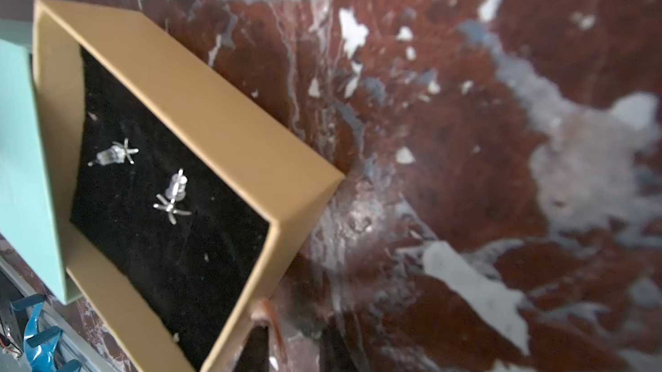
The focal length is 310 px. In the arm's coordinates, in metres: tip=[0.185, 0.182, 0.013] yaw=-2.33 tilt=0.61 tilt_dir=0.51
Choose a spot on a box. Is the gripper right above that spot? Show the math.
Box: at (207, 115)
Spot straight below the gripper: (305, 324)
Error right in the picture ≈ -0.019 m
Error up in the picture ≈ 0.065 m
Picture right, in the arm's axes = (cos(yaw), sin(yaw)) = (cos(-2.33), sin(-2.33)) = (-0.688, -0.725)
Picture up, in the arm's axes = (-sin(yaw), cos(yaw)) = (0.725, -0.688)
Move = error right * picture right + error up * picture up = -0.019 * (-0.688, -0.725) + 0.065 * (0.725, -0.688) = (0.060, -0.031) m
Goal = tip + move = (0.185, 0.182) + (0.060, -0.031) = (0.245, 0.151) m
Length of the move = sqrt(0.060^2 + (-0.031)^2) = 0.068 m
Lined up (within 0.02 m)? 0.068 >= 0.02, so no
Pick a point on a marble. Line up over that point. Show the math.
Marble: at (502, 74)
Spot straight below the gripper: (305, 324)
Error right in the picture ≈ 0.042 m
Error up in the picture ≈ 0.075 m
Picture right, in the arm's axes = (cos(yaw), sin(yaw)) = (cos(-2.33), sin(-2.33)) = (-0.688, -0.725)
Picture up, in the arm's axes = (-sin(yaw), cos(yaw)) = (0.725, -0.688)
Move = error right * picture right + error up * picture up = 0.042 * (-0.688, -0.725) + 0.075 * (0.725, -0.688) = (0.025, -0.082) m
Goal = tip + move = (0.185, 0.182) + (0.025, -0.082) = (0.210, 0.100) m
Length of the move = sqrt(0.025^2 + (-0.082)^2) = 0.086 m
Already lined up (within 0.02 m)? 0.086 >= 0.02, so no
